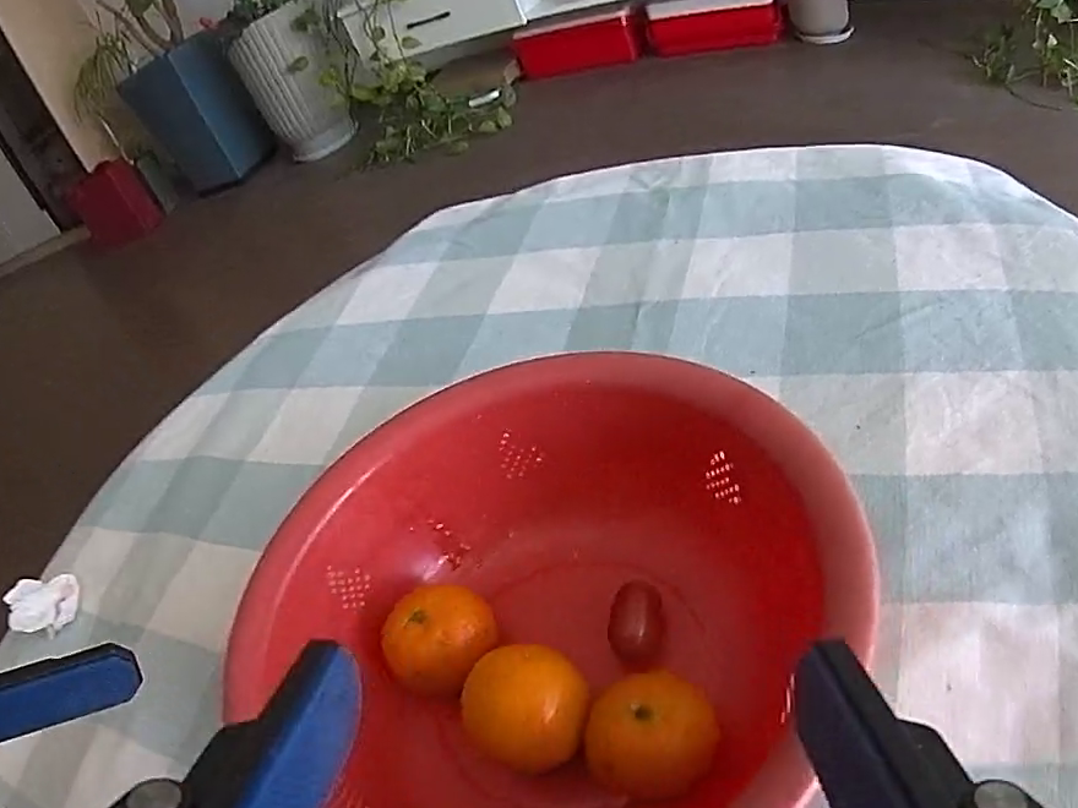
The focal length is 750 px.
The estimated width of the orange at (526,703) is 3.7 cm.
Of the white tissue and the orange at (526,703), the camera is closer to the orange.
